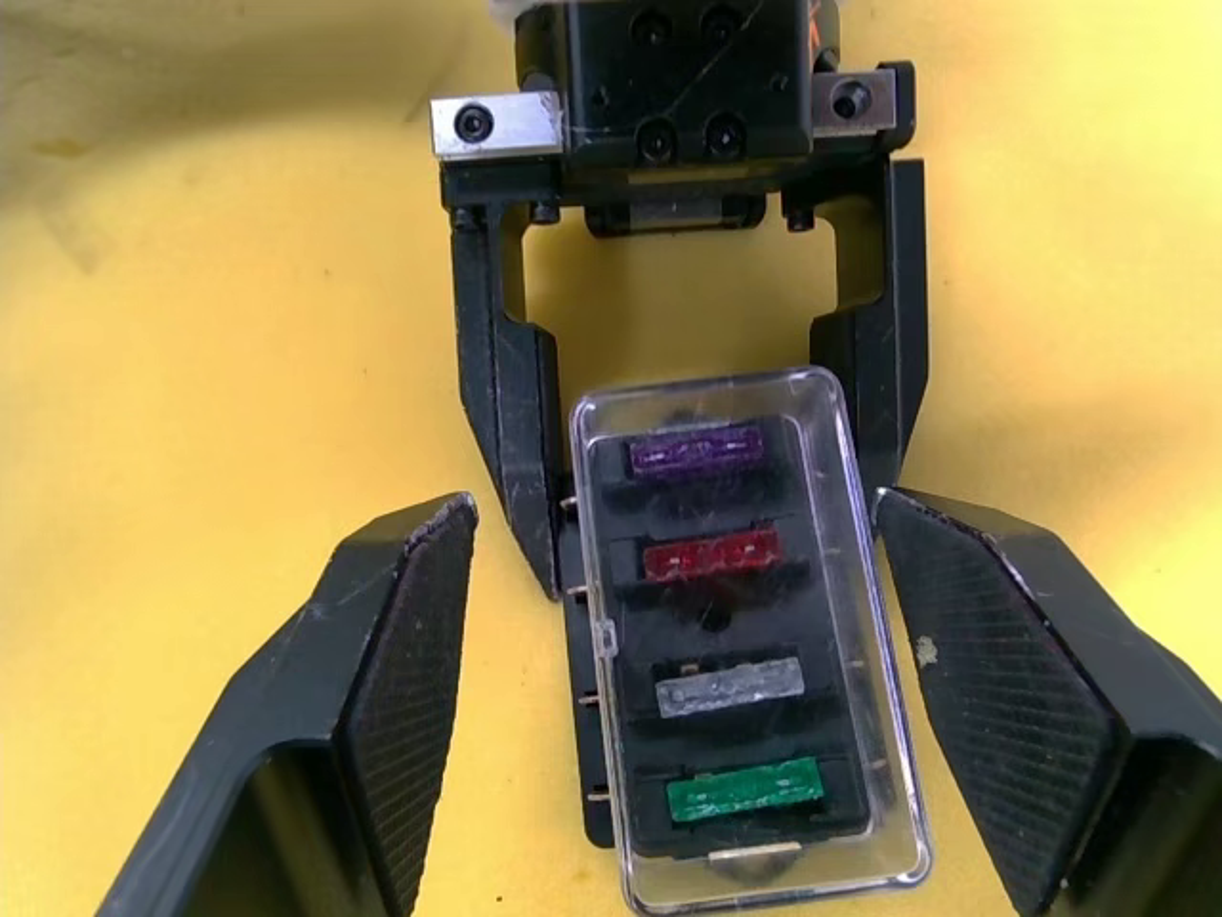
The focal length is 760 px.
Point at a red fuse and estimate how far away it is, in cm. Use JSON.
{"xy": [753, 549], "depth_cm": 11.5}
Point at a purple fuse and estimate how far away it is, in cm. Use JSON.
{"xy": [728, 447], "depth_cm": 11.9}
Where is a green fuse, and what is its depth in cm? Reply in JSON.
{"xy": [791, 782], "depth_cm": 10.5}
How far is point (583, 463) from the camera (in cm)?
11.9
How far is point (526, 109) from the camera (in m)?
0.12
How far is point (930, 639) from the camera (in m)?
0.09
